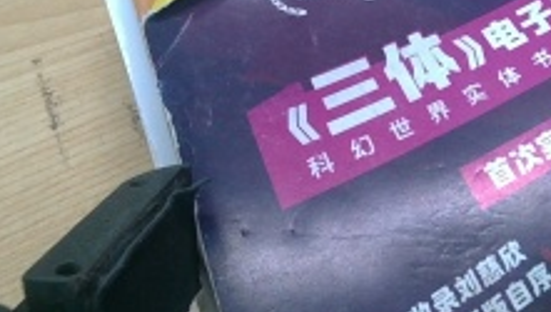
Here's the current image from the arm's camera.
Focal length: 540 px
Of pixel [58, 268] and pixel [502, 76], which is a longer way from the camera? Pixel [502, 76] is farther.
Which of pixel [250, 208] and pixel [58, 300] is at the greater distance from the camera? I think pixel [250, 208].
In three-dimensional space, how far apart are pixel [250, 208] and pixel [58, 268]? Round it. That's roughly 4 centimetres.
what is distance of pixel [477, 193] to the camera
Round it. Around 11 centimetres.
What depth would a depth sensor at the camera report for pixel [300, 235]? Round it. That's 11 centimetres.
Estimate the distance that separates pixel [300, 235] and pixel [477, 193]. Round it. Around 4 centimetres.
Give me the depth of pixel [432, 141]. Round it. It's 11 centimetres away.
